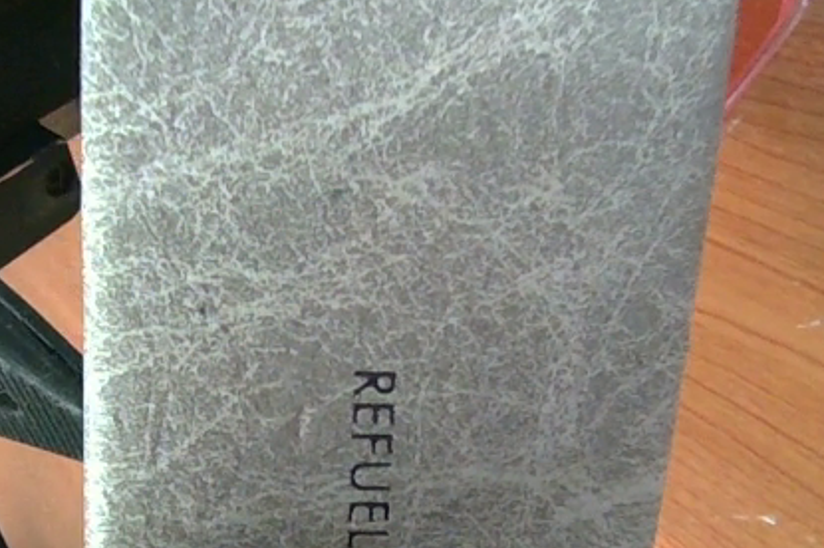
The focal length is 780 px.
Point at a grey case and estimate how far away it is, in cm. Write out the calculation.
Location: (400, 157)
Endpoints: (88, 395), (676, 395)
Span in pixels = 676 − 88 = 588 px
Actual span ≈ 6.3 cm
Distance from the camera = focal length × actual span ÷ span in pixels = 780 × 6.3 ÷ 588 = 8.4 cm
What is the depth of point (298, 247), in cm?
7.8
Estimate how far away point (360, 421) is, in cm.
8.3
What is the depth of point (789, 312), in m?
0.207
